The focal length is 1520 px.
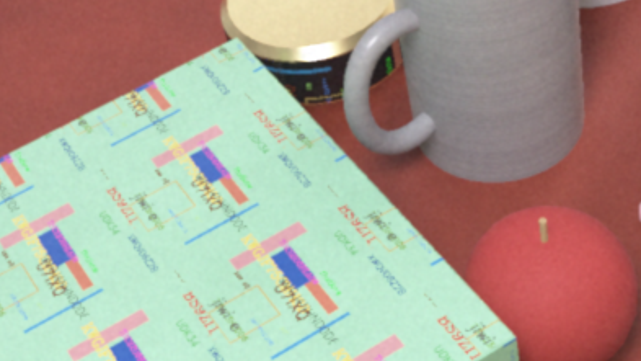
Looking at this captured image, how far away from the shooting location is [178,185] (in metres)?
0.58

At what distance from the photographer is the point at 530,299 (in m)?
0.53

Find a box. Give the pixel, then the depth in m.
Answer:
(198,322), 0.536 m

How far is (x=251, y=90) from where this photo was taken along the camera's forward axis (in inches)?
24.17

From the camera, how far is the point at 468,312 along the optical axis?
1.704ft

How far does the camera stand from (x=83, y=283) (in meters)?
0.56

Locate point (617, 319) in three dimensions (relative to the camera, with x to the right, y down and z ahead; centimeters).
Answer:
(10.4, 4.8, 53.2)

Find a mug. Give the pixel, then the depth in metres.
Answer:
(480, 44), 0.581 metres

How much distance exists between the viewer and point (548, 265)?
0.53 metres

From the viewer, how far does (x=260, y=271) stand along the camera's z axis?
54.7cm

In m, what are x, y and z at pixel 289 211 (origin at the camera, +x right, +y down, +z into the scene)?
(-0.011, 0.011, 0.565)

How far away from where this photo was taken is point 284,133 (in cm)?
59.4
